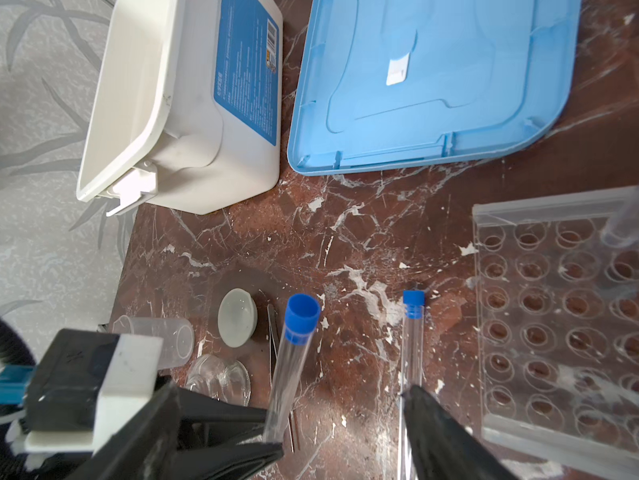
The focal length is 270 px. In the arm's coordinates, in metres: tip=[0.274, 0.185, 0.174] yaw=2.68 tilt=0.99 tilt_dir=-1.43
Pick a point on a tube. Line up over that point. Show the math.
Tube: at (411, 374)
Going straight down, the gripper lands at: (420, 356)
Error right in the picture: about -0.009 m
Error up in the picture: about -0.013 m
Picture right, in the arm's axes = (cos(yaw), sin(yaw)) = (cos(2.68), sin(2.68)) = (-0.895, 0.445)
Picture up, in the arm's axes = (-sin(yaw), cos(yaw)) = (-0.445, -0.895)
Move = error right * picture right + error up * picture up = -0.009 * (-0.895, 0.445) + (-0.013) * (-0.445, -0.895) = (0.014, 0.008) m
Target = tip + move = (0.274, 0.185) + (0.014, 0.008) = (0.288, 0.193) m
Length of the move = sqrt(0.014^2 + 0.008^2) = 0.016 m
Lined up before the move (within 0.02 m)? 0.016 < 0.02, so yes
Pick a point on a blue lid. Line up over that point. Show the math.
Blue lid: at (475, 62)
Going straight down, the gripper lands at: (420, 356)
Error right in the picture: about 0.076 m
Error up in the picture: about 0.219 m
Picture right, in the arm's axes = (cos(yaw), sin(yaw)) = (cos(2.68), sin(2.68)) = (-0.895, 0.445)
Picture up, in the arm's axes = (-sin(yaw), cos(yaw)) = (-0.445, -0.895)
Move = error right * picture right + error up * picture up = 0.076 * (-0.895, 0.445) + 0.219 * (-0.445, -0.895) = (-0.165, -0.162) m
Target = tip + move = (0.274, 0.185) + (-0.165, -0.162) = (0.109, 0.023) m
Length of the move = sqrt((-0.165)^2 + (-0.162)^2) = 0.231 m
Lined up before the move (within 0.02 m)? 0.231 >= 0.02, so no
